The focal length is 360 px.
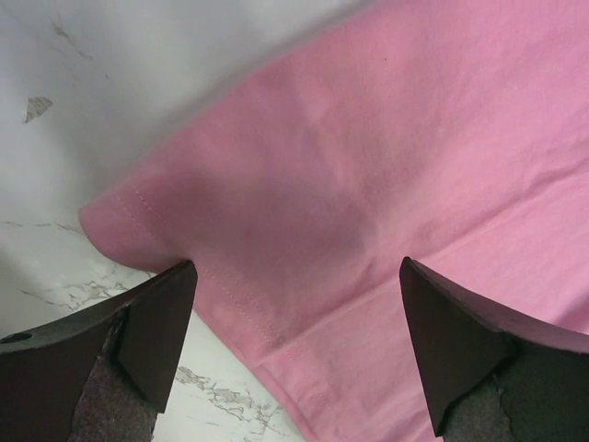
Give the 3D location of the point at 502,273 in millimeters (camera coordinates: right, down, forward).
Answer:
(111, 28, 196)

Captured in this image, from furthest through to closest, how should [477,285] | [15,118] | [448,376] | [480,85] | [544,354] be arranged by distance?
[477,285] > [480,85] > [15,118] > [448,376] > [544,354]

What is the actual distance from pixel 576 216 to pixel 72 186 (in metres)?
0.236

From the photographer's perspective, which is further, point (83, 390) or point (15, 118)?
point (15, 118)

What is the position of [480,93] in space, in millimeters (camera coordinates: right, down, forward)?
(74, -52, 145)

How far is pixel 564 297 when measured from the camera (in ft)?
0.703

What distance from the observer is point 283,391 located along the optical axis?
0.701 ft

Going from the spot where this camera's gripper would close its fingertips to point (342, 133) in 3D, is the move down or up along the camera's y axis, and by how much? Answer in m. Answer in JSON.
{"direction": "up", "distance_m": 0.054}

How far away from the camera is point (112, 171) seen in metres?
0.137

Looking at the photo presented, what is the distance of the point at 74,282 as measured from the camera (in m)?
0.156

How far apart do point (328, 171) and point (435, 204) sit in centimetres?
5.6

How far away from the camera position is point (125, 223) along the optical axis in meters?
0.147

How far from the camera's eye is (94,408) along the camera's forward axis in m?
0.076

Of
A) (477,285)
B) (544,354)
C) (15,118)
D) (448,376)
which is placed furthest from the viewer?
(477,285)

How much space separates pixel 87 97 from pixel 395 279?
15.5 centimetres

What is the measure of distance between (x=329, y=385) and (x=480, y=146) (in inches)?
6.18

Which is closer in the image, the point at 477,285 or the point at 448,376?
the point at 448,376

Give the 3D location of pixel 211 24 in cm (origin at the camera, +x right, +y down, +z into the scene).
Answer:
(-2.9, -6.6, 11.9)

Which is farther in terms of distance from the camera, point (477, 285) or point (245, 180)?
point (477, 285)

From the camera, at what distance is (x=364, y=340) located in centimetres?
20.3

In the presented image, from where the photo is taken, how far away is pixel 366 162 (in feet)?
0.498

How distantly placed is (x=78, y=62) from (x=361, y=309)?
163mm

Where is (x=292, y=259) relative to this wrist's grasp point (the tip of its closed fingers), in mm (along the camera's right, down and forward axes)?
(-2, -1, 20)

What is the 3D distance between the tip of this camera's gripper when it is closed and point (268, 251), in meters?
0.021

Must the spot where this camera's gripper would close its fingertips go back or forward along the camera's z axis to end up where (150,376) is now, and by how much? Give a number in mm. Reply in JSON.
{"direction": "back", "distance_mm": 45}

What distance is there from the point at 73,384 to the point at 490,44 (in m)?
0.168

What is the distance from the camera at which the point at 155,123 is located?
0.131 meters
